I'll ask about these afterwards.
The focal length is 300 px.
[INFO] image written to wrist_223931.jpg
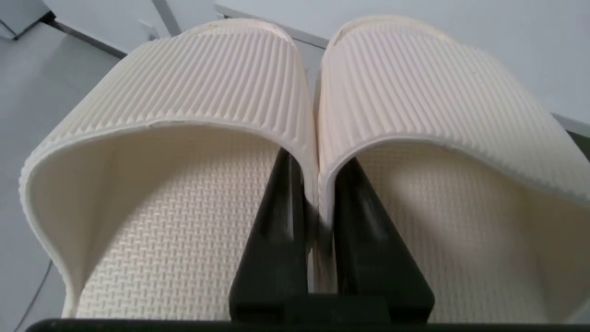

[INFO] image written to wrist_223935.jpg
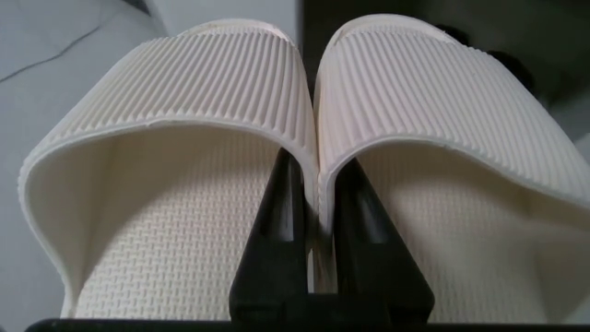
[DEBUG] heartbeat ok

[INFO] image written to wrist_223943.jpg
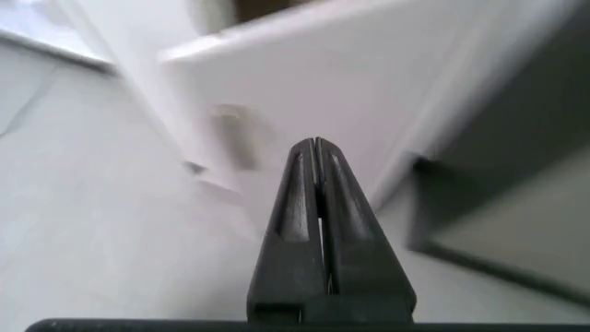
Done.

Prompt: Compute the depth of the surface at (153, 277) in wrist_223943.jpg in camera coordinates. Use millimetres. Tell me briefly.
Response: Its depth is about 989mm.

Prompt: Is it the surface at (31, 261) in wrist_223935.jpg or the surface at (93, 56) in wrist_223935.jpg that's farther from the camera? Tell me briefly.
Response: The surface at (93, 56) in wrist_223935.jpg is more distant.

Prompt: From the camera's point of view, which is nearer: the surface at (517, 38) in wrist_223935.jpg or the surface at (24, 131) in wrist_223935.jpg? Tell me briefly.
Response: That would be the surface at (517, 38) in wrist_223935.jpg.

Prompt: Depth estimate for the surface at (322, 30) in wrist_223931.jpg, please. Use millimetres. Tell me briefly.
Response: It's about 293mm away.

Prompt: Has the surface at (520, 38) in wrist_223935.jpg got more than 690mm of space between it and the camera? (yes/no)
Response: no

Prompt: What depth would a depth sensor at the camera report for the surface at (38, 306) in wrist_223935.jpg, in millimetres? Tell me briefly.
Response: Around 736mm.

